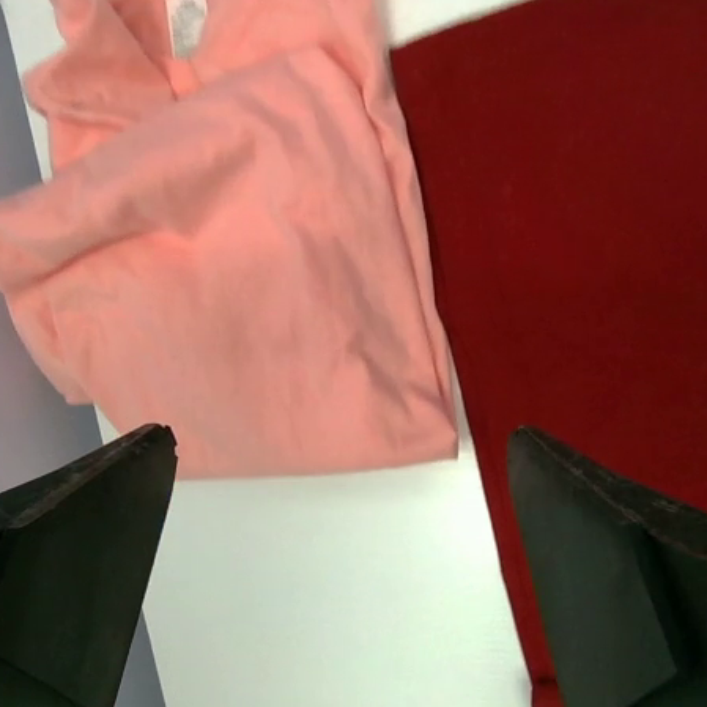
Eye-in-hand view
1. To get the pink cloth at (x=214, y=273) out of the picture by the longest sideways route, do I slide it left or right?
Right.
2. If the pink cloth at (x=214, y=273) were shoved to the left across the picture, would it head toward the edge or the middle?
The edge.
